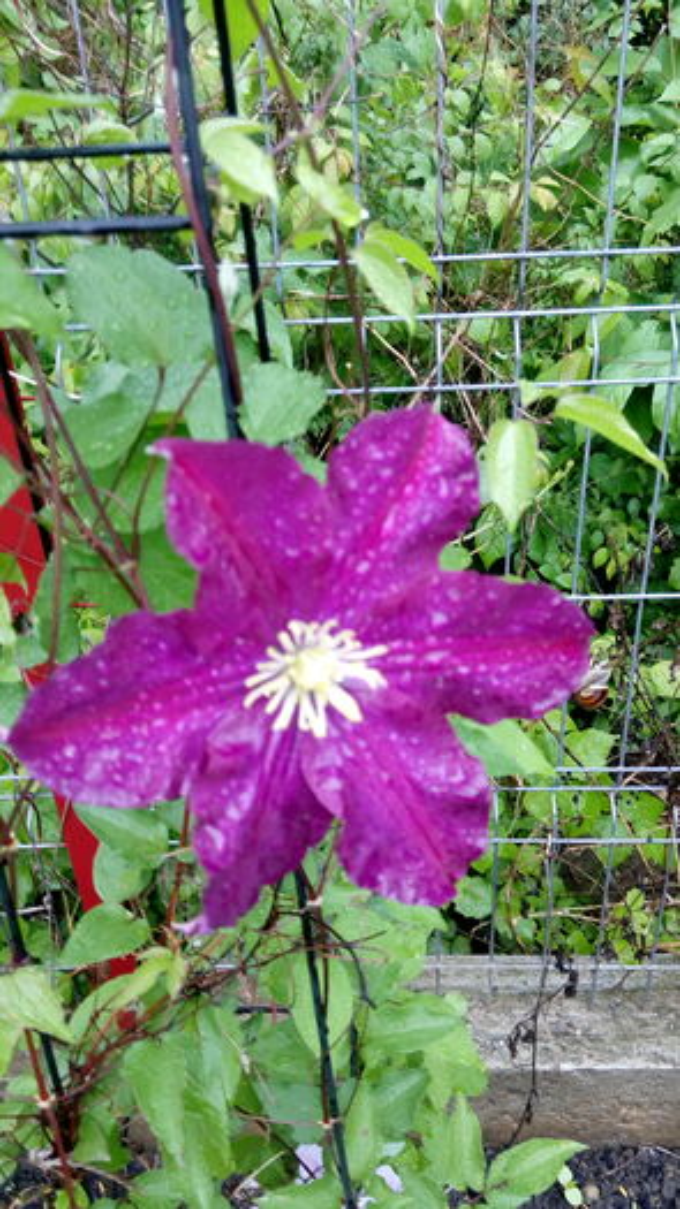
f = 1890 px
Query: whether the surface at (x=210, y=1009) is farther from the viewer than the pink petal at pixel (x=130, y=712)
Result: yes
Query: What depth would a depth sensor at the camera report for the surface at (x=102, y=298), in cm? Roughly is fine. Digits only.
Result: 49
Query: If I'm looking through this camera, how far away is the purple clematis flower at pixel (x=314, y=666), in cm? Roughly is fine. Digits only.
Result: 47
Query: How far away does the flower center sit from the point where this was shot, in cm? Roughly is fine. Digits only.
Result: 47
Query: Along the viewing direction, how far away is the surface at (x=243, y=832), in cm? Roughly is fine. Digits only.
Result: 47
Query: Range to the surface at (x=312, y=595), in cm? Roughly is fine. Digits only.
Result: 47
